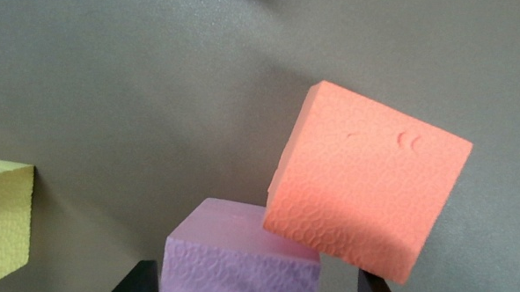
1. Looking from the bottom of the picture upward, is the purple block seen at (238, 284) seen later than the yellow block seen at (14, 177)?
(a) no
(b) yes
(a) no
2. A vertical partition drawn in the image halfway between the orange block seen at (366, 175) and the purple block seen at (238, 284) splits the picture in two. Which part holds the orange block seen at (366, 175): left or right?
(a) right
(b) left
(a) right
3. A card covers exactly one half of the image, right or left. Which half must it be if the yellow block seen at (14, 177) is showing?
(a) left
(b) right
(b) right
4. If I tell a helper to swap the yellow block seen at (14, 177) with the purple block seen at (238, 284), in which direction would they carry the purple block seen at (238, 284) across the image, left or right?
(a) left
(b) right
(a) left
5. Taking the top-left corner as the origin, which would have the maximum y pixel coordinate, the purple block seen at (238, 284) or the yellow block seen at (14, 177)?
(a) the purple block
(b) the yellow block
(a) the purple block
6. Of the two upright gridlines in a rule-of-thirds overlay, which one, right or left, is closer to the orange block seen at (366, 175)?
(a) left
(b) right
(b) right
